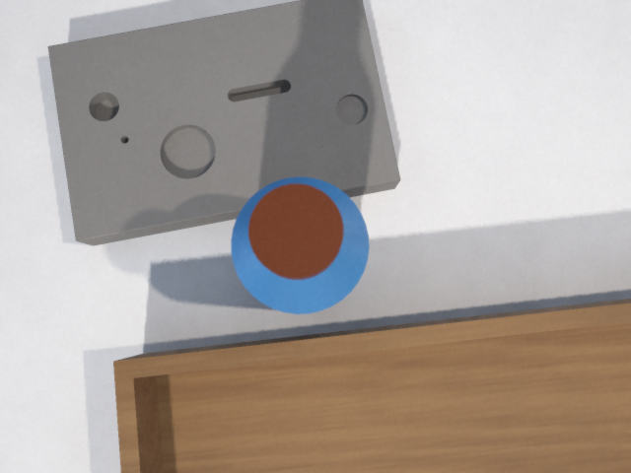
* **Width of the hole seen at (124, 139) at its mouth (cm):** 0.4
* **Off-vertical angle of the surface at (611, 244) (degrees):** 90
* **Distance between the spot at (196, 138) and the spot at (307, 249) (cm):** 15.2
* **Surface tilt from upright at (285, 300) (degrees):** 26
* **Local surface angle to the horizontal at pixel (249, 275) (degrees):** 64
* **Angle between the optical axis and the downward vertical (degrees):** 7
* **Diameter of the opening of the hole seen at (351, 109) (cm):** 1.7
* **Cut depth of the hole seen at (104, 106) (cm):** 1.0
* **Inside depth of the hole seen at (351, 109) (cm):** 0.3
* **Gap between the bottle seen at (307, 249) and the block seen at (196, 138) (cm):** 0.4
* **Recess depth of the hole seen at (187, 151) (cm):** 0.6
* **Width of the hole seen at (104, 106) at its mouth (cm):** 1.6
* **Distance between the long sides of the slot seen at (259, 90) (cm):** 0.7
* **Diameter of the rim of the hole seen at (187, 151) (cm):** 2.9
